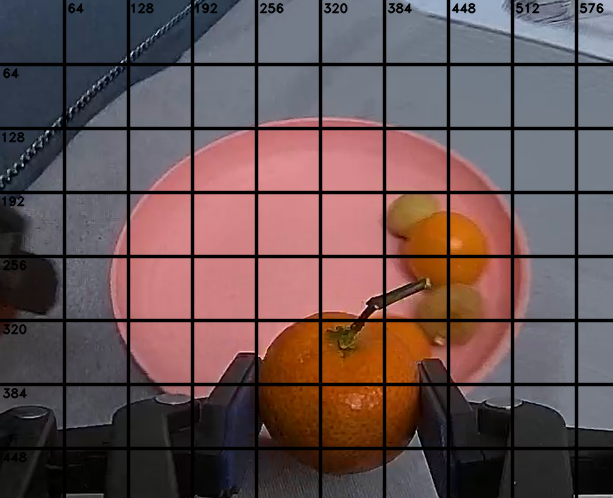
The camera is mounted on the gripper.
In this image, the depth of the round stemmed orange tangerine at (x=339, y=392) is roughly 122 mm.
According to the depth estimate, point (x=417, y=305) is 309 mm from the camera.
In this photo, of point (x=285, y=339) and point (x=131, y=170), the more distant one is point (x=131, y=170).
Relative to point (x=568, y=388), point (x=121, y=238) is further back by 44 mm.
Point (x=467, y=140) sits 400 mm from the camera.
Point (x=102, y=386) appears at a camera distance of 294 mm.
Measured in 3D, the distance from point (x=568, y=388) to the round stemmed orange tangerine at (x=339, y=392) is 195 mm.
